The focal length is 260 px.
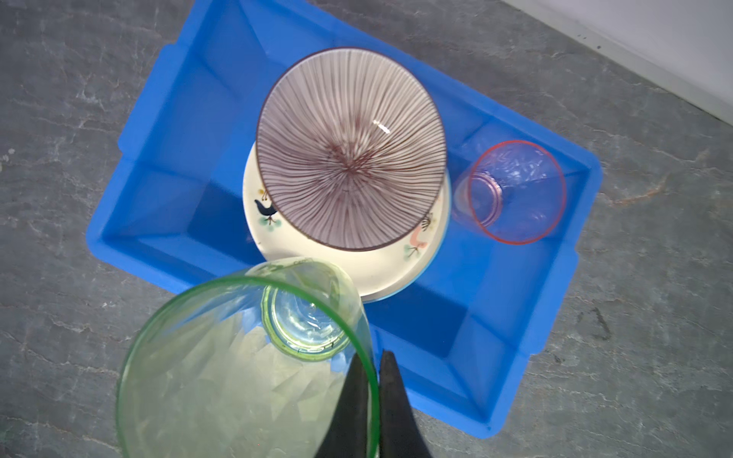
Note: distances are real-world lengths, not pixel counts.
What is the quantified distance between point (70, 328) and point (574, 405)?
0.601 meters

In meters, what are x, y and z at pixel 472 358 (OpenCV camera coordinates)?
(0.103, 0.132, 0.262)

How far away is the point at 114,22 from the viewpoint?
298 millimetres

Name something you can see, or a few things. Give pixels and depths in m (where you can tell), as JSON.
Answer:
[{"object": "translucent green cup", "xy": [238, 365]}, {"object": "brown-striped bowl", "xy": [351, 149], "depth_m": 0.197}, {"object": "pink cup", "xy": [515, 190]}]

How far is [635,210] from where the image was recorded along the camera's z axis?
32.5 centimetres

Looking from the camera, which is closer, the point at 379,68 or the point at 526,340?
the point at 379,68

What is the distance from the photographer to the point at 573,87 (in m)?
0.323

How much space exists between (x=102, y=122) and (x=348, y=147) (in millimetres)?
313

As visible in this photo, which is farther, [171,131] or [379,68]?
[171,131]

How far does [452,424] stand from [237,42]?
375 millimetres

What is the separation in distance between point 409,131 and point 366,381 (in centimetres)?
14.6

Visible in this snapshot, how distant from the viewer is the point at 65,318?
29.0cm

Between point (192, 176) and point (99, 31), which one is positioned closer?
point (192, 176)

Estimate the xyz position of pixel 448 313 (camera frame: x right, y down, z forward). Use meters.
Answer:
(0.091, 0.103, 0.304)

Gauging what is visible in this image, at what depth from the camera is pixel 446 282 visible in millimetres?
305

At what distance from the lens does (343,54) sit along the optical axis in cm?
15.2

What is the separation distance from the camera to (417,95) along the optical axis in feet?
0.538

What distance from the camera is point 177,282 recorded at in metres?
0.201
